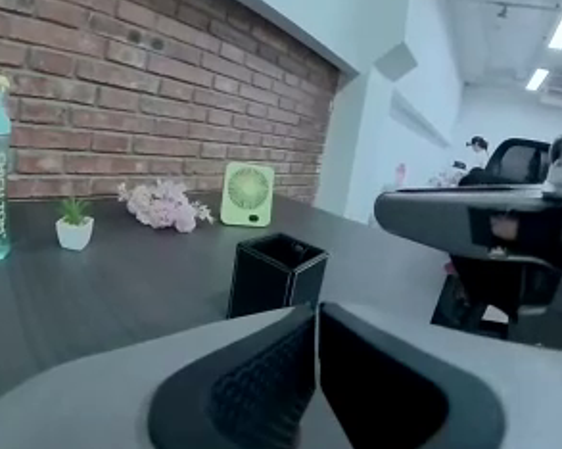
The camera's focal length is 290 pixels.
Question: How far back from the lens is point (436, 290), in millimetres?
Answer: Approximately 569 millimetres

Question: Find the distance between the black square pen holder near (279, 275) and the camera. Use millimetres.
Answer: Approximately 341 millimetres

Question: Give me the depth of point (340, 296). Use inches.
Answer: Approximately 20.4 inches

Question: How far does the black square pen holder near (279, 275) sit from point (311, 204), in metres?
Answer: Approximately 1.359 metres

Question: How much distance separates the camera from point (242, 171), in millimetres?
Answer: Approximately 771 millimetres

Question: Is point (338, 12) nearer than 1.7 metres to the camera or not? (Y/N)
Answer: Y

